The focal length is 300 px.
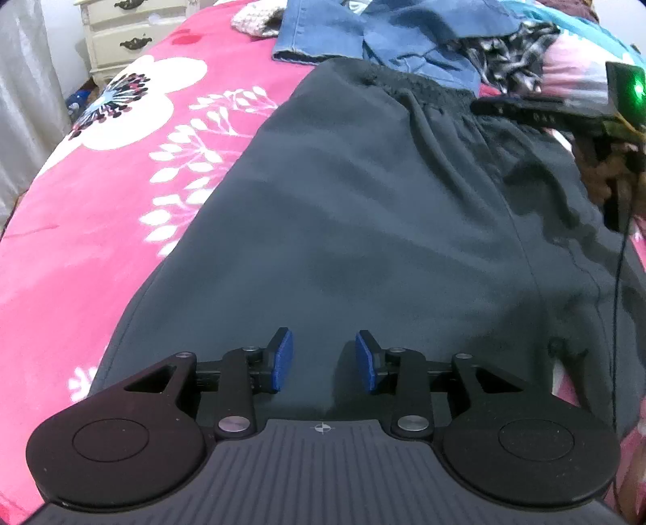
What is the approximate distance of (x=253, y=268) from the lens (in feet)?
0.575

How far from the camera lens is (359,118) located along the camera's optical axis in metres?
0.250

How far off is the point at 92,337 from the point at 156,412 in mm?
132

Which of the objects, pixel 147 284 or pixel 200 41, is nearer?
pixel 147 284

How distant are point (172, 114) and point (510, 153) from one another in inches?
14.99

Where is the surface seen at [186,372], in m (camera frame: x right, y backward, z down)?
(-0.041, -0.080, 0.031)

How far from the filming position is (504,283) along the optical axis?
21.5cm

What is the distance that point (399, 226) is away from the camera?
0.216 meters

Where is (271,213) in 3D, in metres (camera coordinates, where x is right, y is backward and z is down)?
(-0.033, -0.193, -0.034)

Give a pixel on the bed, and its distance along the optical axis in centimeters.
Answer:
[80, 251], 16.6 centimeters

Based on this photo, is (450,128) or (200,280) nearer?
(200,280)

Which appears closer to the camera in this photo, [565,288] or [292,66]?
[565,288]

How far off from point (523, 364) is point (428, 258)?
113 millimetres

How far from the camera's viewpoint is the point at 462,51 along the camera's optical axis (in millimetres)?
398

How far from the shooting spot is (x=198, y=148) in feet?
0.749

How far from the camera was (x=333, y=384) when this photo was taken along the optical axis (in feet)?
0.523

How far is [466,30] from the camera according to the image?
35.6 centimetres

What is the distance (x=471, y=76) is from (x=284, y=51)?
33.3 cm
